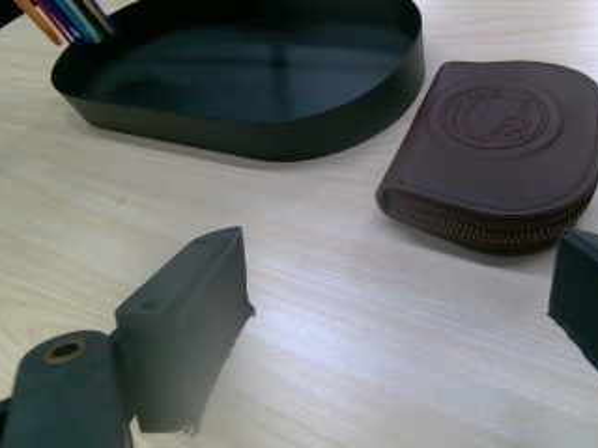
Q: In relation to the black tray at (268, 79), is the brown pouch right or left in the image?
A: Right.
Q: The brown pouch wider than 4 cm? (yes/no)
A: Yes.
Q: Relative to the brown pouch, is the black tray at (268, 79) farther from or closer to the camera?
A: Farther.
Q: Quick one: in the image, is the brown pouch down or up from the black tray at (268, 79)?
A: Down.
